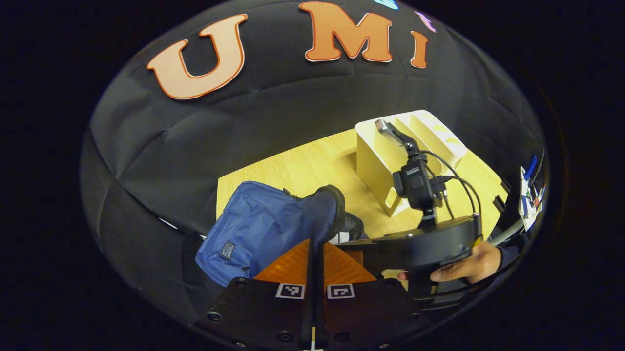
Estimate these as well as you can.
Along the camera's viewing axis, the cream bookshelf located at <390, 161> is 43.5 cm out.
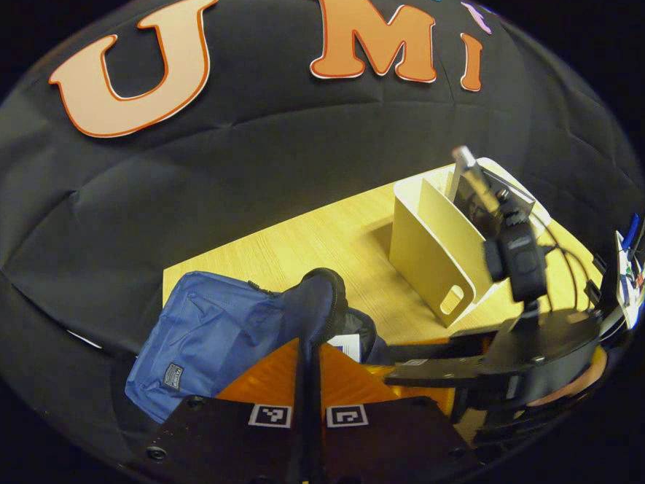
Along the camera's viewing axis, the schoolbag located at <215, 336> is 29.4 cm out.
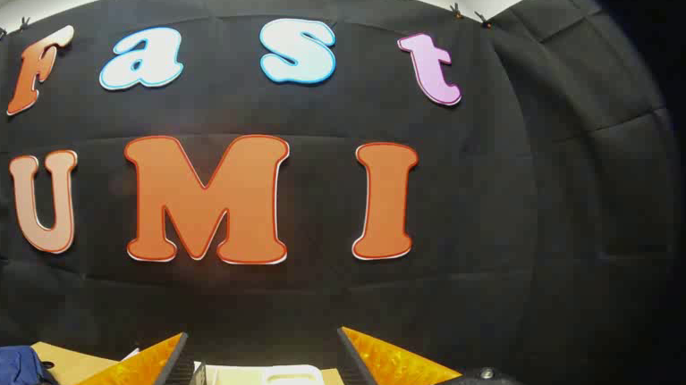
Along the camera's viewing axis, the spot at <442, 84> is 70.4 cm out.
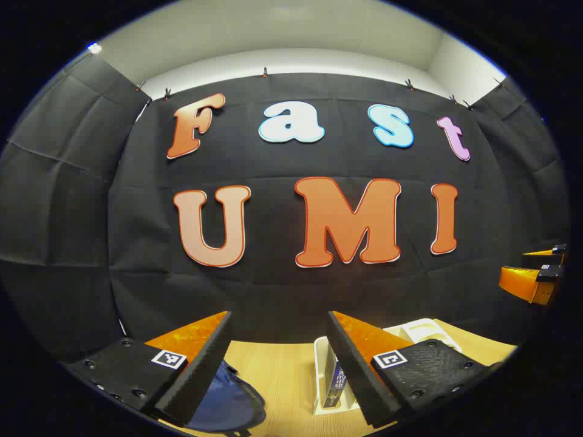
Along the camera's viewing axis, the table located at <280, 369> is 45.8 cm out.
